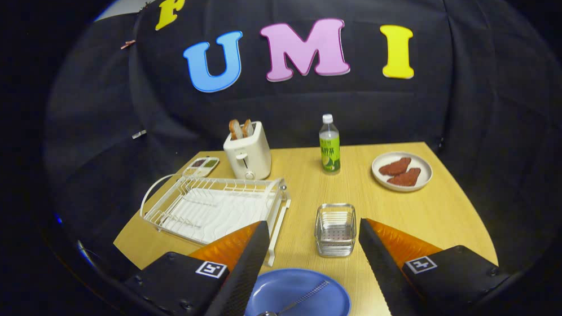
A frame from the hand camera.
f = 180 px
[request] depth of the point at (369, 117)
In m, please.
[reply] About 0.742 metres.
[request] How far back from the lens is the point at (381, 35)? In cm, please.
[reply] About 52.0 centimetres.
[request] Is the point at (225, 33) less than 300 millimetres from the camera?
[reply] No.
